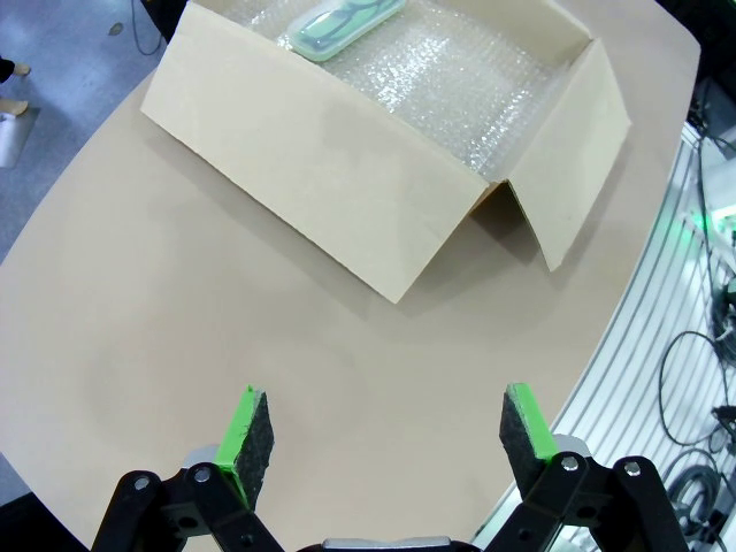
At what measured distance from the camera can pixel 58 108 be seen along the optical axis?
1.377 meters

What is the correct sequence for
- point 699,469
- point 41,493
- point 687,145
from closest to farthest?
point 41,493
point 699,469
point 687,145

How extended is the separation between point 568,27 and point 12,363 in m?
0.733

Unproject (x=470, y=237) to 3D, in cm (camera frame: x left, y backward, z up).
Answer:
(-10.4, -40.9, 4.5)

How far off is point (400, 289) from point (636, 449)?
503mm

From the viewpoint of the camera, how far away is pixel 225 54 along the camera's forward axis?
33.2 cm

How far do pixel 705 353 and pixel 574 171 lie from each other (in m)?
0.530

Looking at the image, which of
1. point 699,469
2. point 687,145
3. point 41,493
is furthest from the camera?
point 687,145

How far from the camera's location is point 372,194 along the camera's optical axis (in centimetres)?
33.7

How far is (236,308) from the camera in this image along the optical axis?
0.376 m

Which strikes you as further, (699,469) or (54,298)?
(699,469)

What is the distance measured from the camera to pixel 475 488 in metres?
0.369

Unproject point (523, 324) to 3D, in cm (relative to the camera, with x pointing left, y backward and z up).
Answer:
(-15.7, -39.9, -4.3)

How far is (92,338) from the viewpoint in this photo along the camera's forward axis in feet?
1.168

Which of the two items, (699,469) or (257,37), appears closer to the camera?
(257,37)

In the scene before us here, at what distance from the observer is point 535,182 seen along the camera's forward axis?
0.320 m

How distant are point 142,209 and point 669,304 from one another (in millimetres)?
774

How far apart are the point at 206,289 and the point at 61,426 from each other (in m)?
0.226

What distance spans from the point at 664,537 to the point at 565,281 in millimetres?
384

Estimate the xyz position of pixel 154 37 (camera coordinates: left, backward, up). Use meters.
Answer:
(0.944, -1.458, 1.087)

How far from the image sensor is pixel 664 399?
546 mm

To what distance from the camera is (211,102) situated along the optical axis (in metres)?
0.349

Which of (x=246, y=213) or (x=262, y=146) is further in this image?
(x=246, y=213)
